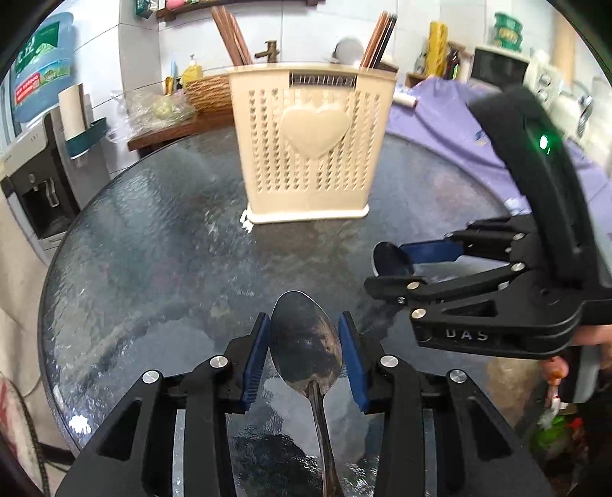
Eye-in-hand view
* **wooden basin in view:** N
* **basket (x, y):** column 206, row 92
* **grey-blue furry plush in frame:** N
* **the spot at column 218, row 306 depth from viewpoint:** 0.175 m
* **all-metal spoon in frame:** Y
* **the heart @ column 311, row 147 depth estimate:** 0.188 m
* **the spot at column 294, row 84 to the spot at column 135, row 241 dist:** 0.237 m
